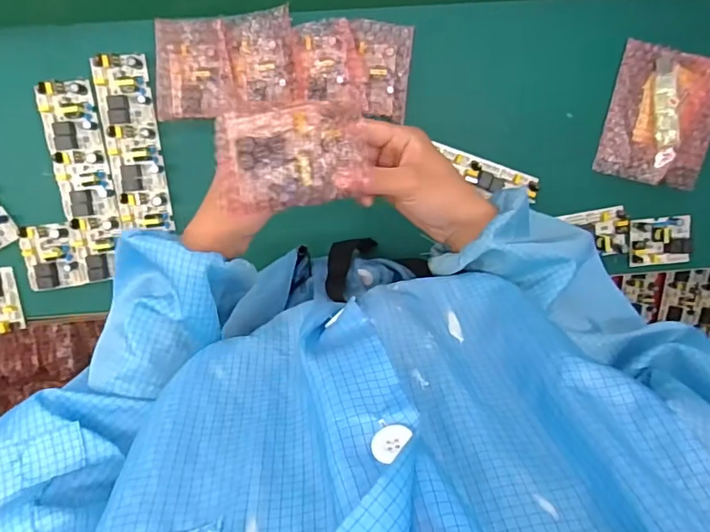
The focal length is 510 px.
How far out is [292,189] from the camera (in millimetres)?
379

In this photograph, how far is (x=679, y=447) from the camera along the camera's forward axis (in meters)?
0.232

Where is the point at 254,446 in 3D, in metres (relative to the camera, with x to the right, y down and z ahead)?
(-0.057, 0.102, 0.292)

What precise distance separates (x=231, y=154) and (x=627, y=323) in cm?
37.5

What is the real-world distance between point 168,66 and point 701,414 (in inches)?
24.44

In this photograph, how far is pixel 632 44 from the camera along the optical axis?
0.645m

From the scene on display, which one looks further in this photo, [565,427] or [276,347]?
[276,347]

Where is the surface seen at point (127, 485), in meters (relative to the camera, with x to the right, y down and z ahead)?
(-0.117, 0.114, 0.268)

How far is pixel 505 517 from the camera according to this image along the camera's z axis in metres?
0.228

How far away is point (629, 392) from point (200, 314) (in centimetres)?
28.8

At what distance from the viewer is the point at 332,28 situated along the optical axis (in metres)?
0.589

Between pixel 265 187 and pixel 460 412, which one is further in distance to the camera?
pixel 265 187

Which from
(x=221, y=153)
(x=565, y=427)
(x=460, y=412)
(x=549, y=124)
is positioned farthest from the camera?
(x=549, y=124)

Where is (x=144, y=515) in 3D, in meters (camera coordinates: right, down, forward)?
(-0.102, 0.122, 0.252)

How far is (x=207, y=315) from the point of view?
39.1cm

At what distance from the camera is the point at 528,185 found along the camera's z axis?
66.4cm

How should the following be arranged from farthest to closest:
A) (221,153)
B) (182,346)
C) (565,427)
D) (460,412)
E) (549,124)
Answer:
(549,124), (182,346), (221,153), (460,412), (565,427)

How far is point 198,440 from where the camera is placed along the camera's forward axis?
0.973 feet

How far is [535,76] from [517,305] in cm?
43.1

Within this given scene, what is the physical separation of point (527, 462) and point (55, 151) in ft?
2.066

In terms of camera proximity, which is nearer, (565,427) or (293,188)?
(565,427)

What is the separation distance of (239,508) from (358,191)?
23.1 cm

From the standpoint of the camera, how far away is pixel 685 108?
66.0 cm
